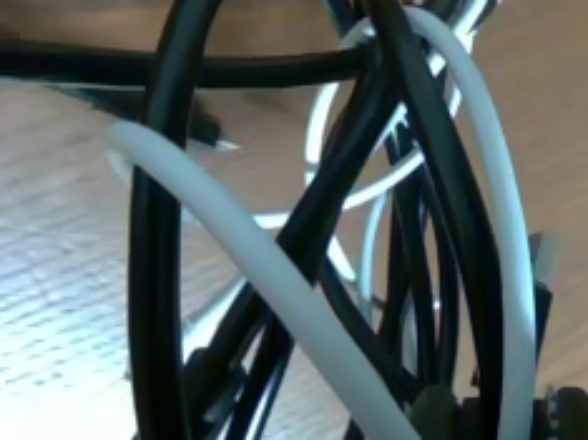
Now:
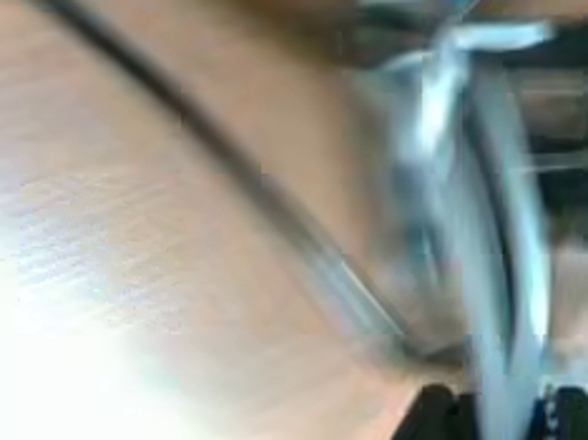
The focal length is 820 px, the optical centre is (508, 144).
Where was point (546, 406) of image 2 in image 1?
on the gripper
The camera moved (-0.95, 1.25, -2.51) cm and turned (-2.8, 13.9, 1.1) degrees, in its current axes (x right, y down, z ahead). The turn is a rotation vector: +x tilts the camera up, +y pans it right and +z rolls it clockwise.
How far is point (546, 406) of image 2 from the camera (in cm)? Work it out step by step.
Same point in image 1: it moves with the camera, so can't triangulate
Estimated depth ≈ 8.9 cm
